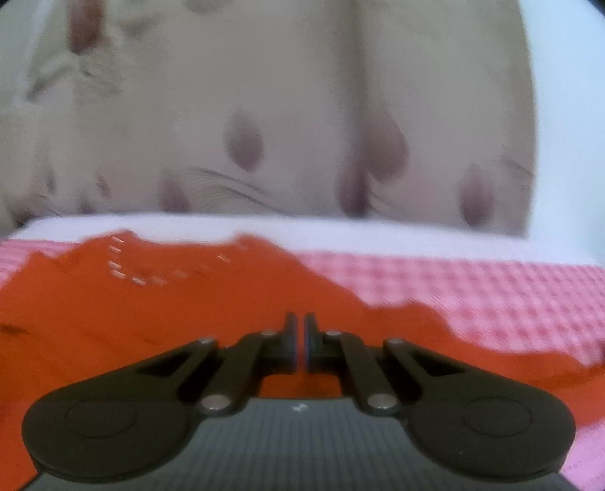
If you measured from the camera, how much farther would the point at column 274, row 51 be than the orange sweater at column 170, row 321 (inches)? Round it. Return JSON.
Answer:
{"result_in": 3}
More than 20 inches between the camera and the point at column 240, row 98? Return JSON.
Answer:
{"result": false}
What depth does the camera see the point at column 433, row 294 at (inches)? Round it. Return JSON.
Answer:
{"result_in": 9}
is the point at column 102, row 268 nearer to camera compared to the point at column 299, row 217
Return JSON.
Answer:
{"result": true}
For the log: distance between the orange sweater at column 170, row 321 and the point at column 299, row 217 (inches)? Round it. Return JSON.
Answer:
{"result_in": 9}
